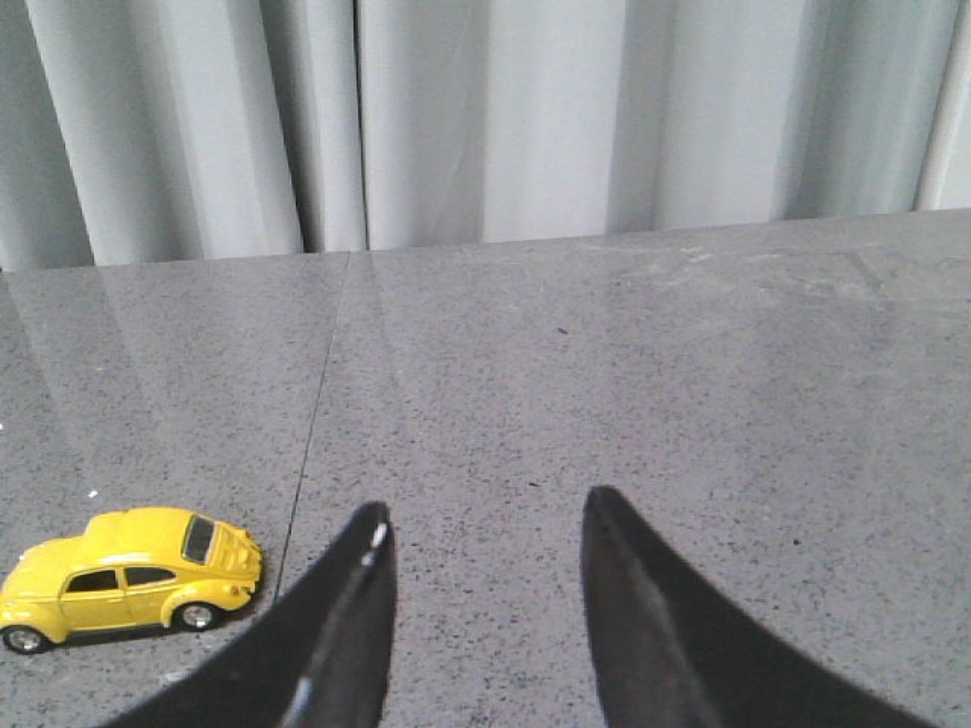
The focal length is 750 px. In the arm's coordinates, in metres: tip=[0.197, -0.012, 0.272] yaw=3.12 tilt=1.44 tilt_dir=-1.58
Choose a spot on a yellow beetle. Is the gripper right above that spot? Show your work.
Yellow beetle: at (170, 567)
Where the gripper would land: below the image
Gap right in the image ≈ -0.143 m
Gap up in the image ≈ 0.140 m
Image right, in the arm's axes = (cos(yaw), sin(yaw)) = (cos(3.12), sin(3.12)) = (-1.000, 0.022)
Image up, in the arm's axes = (-sin(yaw), cos(yaw)) = (-0.022, -1.000)
Move = gap right · image right + gap up · image up = -0.143 · (-1.000, 0.022) + 0.140 · (-0.022, -1.000) = (0.140, -0.143) m
Target = tip + move = (0.197, -0.012) + (0.140, -0.143) = (0.337, -0.155) m
Distance to move = √(0.140² + (-0.143)²) = 0.200 m
Lined up (within 0.02 m)? 0.200 ≥ 0.02, so no
